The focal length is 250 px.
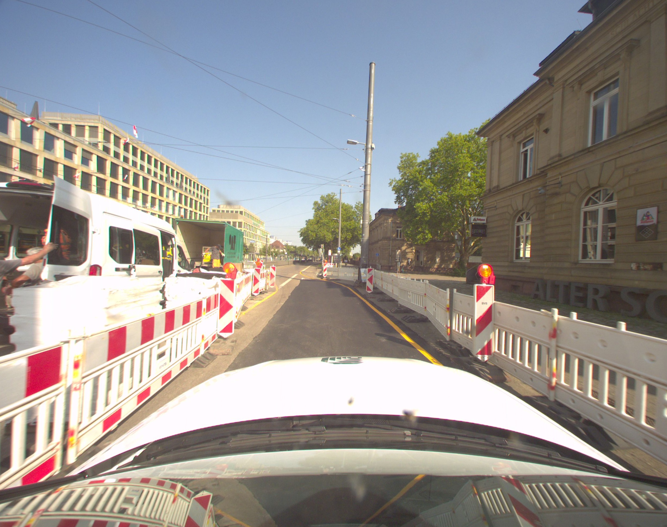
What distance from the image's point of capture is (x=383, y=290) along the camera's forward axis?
1212 centimetres

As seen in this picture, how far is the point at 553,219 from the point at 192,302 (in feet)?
45.2

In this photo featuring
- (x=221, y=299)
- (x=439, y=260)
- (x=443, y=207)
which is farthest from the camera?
(x=439, y=260)

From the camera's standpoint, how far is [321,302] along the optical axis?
30.5 ft

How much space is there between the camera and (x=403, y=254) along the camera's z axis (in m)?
43.7

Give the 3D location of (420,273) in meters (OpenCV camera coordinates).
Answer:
(12.23, 1.65, 37.03)

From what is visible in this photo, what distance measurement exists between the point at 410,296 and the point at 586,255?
824cm

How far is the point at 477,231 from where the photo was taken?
15919 millimetres

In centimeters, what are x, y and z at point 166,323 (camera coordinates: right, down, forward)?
(-201, 71, 292)

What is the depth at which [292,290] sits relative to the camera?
1322 centimetres

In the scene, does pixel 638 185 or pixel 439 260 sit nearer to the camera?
pixel 638 185

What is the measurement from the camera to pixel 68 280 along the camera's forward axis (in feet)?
12.4

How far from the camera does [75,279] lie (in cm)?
393

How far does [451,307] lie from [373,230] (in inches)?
1959

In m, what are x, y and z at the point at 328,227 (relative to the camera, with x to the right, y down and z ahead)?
(-2.29, -7.94, 57.27)

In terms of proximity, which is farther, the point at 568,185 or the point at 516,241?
the point at 516,241

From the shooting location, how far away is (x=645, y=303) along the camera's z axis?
7.17 meters

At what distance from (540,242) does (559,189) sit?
256cm

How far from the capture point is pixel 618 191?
8.44 metres

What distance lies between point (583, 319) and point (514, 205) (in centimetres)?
836

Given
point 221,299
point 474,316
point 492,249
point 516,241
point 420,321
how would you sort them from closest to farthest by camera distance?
point 474,316
point 221,299
point 420,321
point 516,241
point 492,249

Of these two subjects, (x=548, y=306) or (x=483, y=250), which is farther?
(x=483, y=250)

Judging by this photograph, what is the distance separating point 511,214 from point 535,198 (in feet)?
5.50
